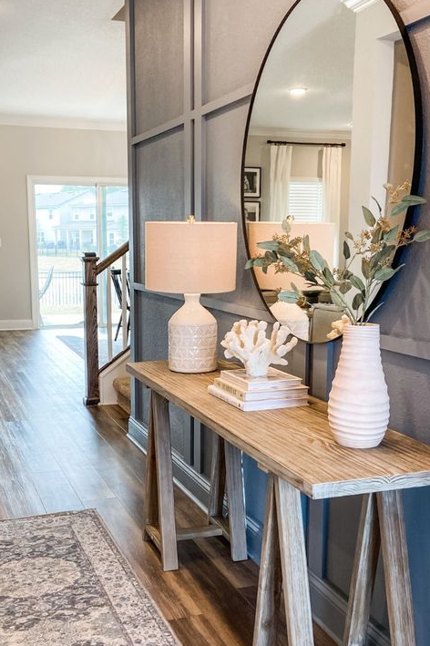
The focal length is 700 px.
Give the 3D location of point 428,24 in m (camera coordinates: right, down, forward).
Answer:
(0.49, -0.68, 1.69)

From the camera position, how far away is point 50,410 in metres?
4.91

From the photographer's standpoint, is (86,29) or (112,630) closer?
(112,630)

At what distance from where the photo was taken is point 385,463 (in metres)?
1.52

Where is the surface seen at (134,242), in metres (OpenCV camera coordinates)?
(-0.48, -0.47, 4.19)

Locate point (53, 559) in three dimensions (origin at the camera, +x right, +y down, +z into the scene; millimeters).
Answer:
(-610, 895, 2565)

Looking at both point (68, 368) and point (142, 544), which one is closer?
point (142, 544)

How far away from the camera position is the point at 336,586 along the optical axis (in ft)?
7.00

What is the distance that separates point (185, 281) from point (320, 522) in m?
0.92

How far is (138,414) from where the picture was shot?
4.23 meters

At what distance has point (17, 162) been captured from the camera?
904 centimetres

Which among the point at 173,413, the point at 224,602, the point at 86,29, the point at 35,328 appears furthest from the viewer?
the point at 35,328

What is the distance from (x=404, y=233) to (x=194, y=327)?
3.29 ft

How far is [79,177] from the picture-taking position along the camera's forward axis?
370 inches

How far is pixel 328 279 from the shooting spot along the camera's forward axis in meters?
1.73

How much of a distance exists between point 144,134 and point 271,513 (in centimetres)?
267

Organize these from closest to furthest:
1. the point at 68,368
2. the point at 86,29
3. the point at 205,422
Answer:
1. the point at 205,422
2. the point at 86,29
3. the point at 68,368

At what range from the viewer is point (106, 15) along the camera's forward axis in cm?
485

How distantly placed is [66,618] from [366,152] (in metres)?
1.66

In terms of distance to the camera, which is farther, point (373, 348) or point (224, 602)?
point (224, 602)

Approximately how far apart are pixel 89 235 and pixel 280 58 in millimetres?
7543

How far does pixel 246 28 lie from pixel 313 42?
1.88ft

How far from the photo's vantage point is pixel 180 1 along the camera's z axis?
330 cm
